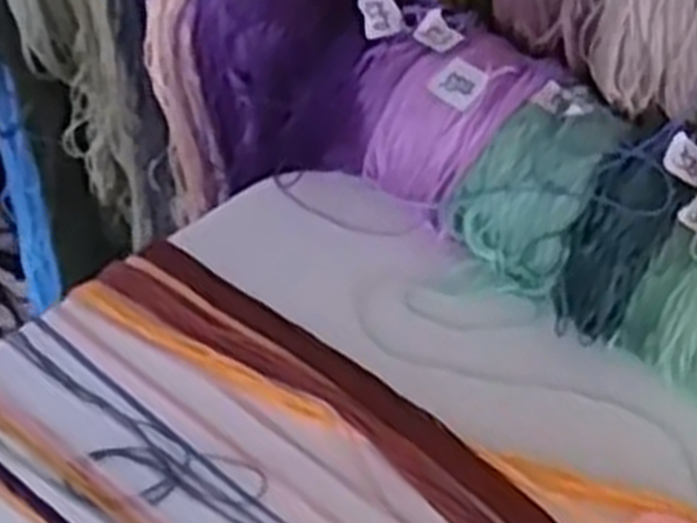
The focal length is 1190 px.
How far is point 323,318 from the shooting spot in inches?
20.91

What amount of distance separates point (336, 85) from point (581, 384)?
182 mm

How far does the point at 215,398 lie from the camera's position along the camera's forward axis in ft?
1.645

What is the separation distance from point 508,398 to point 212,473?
0.129 m

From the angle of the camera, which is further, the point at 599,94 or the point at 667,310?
the point at 599,94

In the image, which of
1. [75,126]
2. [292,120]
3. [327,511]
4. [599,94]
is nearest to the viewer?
[327,511]

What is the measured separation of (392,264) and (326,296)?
0.038 metres

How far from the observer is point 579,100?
525 millimetres

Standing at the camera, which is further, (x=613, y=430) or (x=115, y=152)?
(x=115, y=152)

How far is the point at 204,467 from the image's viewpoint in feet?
1.566

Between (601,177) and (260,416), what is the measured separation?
0.174m

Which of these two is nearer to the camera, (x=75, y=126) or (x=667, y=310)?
(x=667, y=310)

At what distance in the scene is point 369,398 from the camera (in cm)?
50.2

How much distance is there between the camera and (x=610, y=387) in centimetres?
51.0

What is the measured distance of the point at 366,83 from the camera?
0.563 m

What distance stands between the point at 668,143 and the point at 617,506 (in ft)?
0.513

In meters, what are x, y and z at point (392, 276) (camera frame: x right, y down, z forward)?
(0.020, 0.007, 0.552)

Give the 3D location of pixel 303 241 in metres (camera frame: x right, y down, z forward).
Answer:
(-0.021, -0.009, 0.571)

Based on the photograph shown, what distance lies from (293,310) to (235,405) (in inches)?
2.28

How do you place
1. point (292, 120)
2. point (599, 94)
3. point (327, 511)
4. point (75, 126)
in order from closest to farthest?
point (327, 511) < point (599, 94) < point (292, 120) < point (75, 126)

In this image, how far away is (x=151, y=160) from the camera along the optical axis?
73.8cm

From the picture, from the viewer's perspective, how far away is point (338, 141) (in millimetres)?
579

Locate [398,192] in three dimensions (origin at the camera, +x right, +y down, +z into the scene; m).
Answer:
(0.024, -0.032, 0.560)
